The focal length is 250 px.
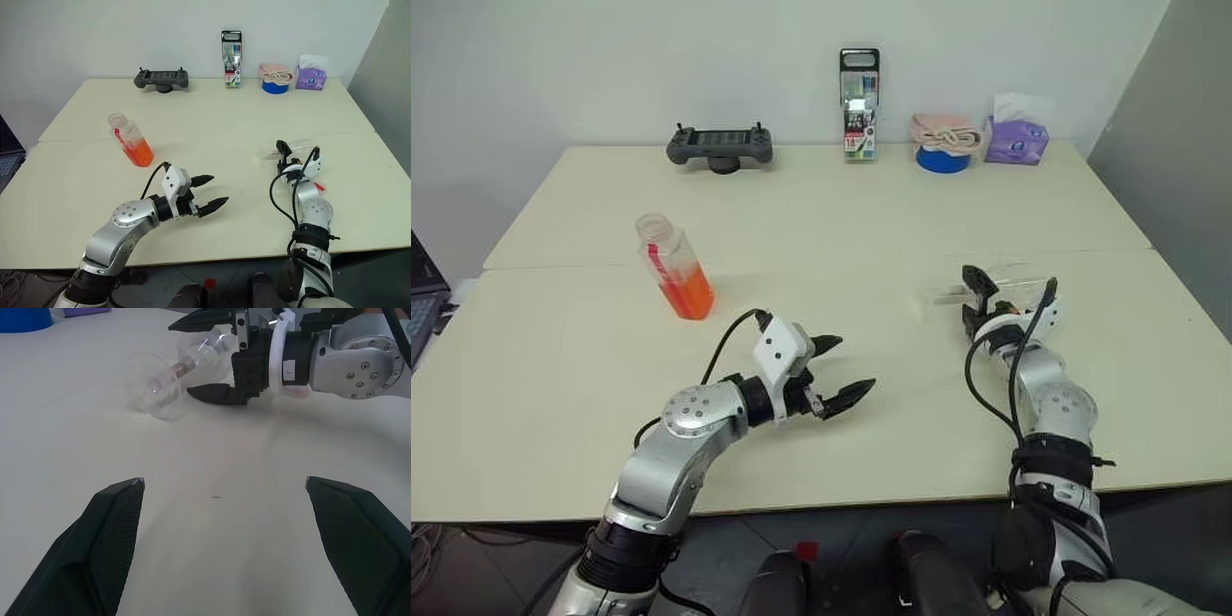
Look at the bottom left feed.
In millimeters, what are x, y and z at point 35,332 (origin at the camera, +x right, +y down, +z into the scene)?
(-316, -243, 464)

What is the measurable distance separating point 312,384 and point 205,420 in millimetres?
108

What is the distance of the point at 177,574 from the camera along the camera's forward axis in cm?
14.2

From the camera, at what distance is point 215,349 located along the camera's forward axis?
11.41 inches

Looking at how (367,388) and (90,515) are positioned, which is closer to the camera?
(90,515)

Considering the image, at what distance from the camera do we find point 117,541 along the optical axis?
2.88 inches

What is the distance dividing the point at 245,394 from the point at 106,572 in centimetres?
22.9

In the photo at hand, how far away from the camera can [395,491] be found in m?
0.20

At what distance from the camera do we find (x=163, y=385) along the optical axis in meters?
0.27

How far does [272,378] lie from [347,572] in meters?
0.19

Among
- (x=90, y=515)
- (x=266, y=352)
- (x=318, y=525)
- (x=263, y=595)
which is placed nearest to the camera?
(x=90, y=515)

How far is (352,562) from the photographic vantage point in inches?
2.85

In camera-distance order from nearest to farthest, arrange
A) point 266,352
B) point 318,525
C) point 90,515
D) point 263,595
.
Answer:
point 90,515 → point 318,525 → point 263,595 → point 266,352

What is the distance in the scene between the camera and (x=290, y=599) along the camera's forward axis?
13.2 centimetres

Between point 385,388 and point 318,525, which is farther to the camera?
point 385,388

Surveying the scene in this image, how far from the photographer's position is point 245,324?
0.22 metres

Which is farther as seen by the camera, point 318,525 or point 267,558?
point 267,558

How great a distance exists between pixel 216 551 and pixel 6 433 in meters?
0.22

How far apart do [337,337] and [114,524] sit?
0.23m

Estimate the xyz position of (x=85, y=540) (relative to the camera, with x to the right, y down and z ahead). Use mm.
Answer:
(-29, 19, 61)

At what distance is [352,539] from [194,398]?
24.9cm

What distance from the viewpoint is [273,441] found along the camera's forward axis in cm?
24.4

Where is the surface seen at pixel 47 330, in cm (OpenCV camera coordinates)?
(-30.1, -25.2, 47.4)
